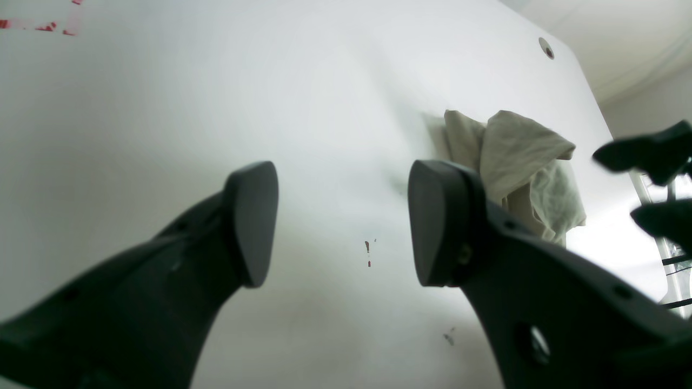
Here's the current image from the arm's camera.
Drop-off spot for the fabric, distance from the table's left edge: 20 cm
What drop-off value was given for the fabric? 20 cm
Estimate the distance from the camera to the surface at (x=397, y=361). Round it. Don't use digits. Twenty-five centimetres.
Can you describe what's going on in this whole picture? Two dark gripper fingers reach in from the bottom over a mostly bare white tabletop. A crumpled greyish-beige piece of fabric lies toward the right, near the table's edge, and more dark, blurry shapes show at the far right. There are a few red marks in the top left corner and some small dark marks on the surface.
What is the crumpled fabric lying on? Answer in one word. Table
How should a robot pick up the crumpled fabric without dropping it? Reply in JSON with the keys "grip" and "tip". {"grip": "pinch a raised fold between both fingers", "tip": "close firmly on the fabric and lift slowly so it doesn't slip out"}
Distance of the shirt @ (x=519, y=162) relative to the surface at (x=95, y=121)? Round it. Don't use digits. Thirty-nine centimetres.
